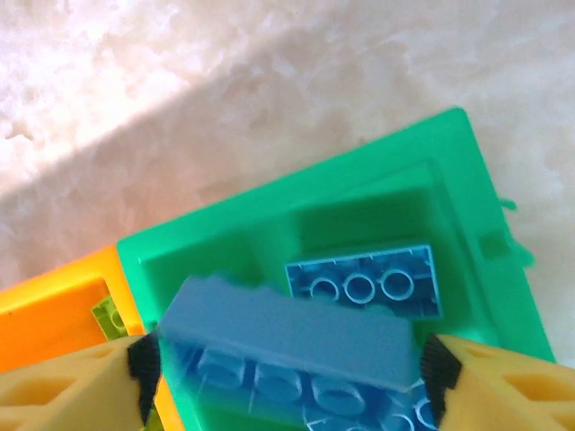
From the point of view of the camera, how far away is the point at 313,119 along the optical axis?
176 millimetres

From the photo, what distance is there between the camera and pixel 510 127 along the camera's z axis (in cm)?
14.7

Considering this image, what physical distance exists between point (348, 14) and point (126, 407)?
17.4 cm

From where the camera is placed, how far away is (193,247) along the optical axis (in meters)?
0.12

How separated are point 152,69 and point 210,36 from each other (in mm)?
42

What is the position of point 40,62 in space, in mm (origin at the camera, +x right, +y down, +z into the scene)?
(-164, -104, 232)

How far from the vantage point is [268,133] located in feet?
0.61

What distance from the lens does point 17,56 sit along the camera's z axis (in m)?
0.24

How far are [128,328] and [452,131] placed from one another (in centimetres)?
12.7

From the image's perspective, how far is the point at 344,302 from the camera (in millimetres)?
162

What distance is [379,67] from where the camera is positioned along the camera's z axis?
162 mm

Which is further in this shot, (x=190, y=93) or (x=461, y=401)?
(x=190, y=93)

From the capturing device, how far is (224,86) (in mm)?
189

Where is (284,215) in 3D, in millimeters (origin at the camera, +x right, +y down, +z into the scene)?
(-1, -1, 104)

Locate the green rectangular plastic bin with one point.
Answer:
(314,193)

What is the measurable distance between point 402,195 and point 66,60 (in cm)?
22.4

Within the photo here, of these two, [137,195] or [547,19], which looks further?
[137,195]

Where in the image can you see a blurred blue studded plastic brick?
(287, 328)

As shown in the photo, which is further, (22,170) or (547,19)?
(22,170)
